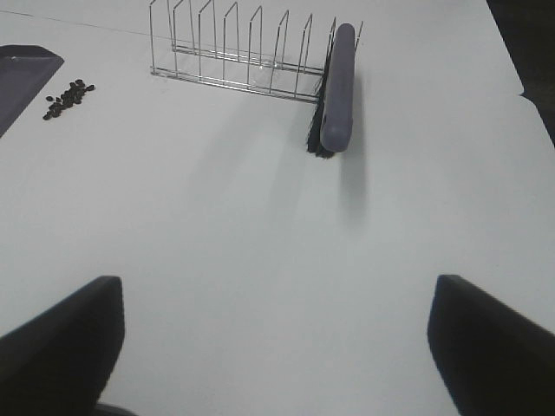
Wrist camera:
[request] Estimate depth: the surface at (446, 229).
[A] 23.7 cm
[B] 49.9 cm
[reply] [B]
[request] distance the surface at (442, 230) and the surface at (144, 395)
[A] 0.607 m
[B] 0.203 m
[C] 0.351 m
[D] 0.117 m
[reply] [C]
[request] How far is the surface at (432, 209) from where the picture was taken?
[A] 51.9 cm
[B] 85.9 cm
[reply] [A]
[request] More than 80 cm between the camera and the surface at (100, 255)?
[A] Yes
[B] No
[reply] [B]
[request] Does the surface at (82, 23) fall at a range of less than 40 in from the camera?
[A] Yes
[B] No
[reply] [A]
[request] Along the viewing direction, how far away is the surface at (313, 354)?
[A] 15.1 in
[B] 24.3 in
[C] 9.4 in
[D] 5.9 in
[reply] [A]
